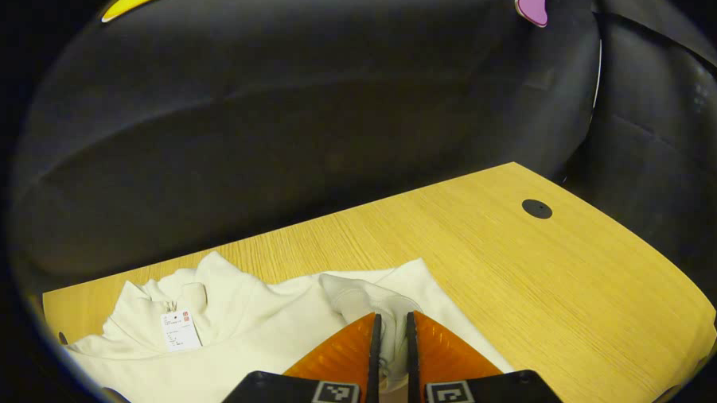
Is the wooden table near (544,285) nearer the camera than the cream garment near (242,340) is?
No
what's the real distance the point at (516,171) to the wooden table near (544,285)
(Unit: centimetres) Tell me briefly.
Somewhere around 29.3 centimeters.
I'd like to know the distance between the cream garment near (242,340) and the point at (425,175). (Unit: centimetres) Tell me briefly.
Roughly 35.0 centimeters in a straight line.
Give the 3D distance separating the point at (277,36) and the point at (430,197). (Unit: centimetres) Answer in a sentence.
I'd say 30.7 centimeters.
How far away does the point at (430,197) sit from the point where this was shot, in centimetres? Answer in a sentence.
I'd say 34.2 centimeters.
